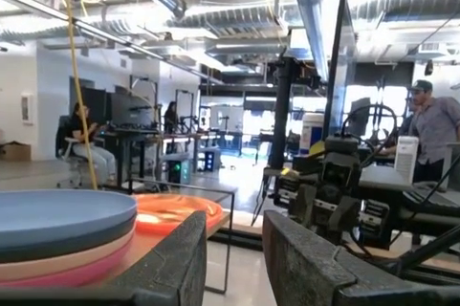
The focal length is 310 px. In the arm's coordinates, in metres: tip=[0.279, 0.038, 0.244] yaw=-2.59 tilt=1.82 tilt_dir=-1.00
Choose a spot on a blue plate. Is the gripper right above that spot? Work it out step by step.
Blue plate: at (15, 219)
Spot straight below the gripper: below the picture
Error right in the picture ≈ -0.220 m
Error up in the picture ≈ 0.221 m
Picture right, in the arm's axes = (cos(yaw), sin(yaw)) = (cos(-2.59), sin(-2.59)) = (-0.852, -0.524)
Picture up, in the arm's axes = (-sin(yaw), cos(yaw)) = (0.524, -0.852)
Move = error right · picture right + error up · picture up = -0.220 · (-0.852, -0.524) + 0.221 · (0.524, -0.852) = (0.303, -0.073) m
Goal = tip + move = (0.279, 0.038) + (0.303, -0.073) = (0.582, -0.035) m
Distance to move = √(0.303² + (-0.073)²) = 0.312 m
Lined up (within 0.02 m)? 0.312 ≥ 0.02, so no
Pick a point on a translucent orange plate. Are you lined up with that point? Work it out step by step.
Translucent orange plate: at (164, 208)
Spot straight below the gripper: below the picture
Error right in the picture ≈ -0.079 m
Error up in the picture ≈ 0.382 m
Picture right, in the arm's axes = (cos(yaw), sin(yaw)) = (cos(-2.59), sin(-2.59)) = (-0.852, -0.524)
Picture up, in the arm's axes = (-sin(yaw), cos(yaw)) = (0.524, -0.852)
Move = error right · picture right + error up · picture up = -0.079 · (-0.852, -0.524) + 0.382 · (0.524, -0.852) = (0.267, -0.284) m
Goal = tip + move = (0.279, 0.038) + (0.267, -0.284) = (0.546, -0.246) m
Distance to move = √(0.267² + (-0.284)²) = 0.390 m
Lined up (within 0.02 m)? 0.390 ≥ 0.02, so no
